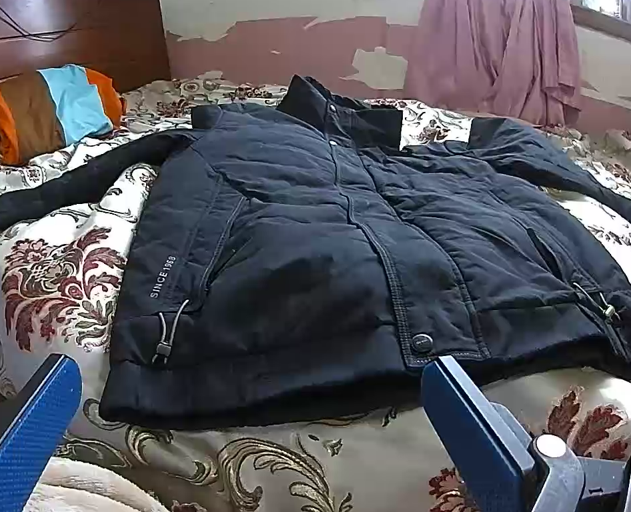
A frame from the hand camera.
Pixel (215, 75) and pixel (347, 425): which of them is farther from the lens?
pixel (215, 75)
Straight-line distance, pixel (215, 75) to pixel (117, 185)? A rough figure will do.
1392 mm
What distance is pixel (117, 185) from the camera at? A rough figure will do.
456 mm
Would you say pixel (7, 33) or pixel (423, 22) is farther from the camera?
pixel (423, 22)
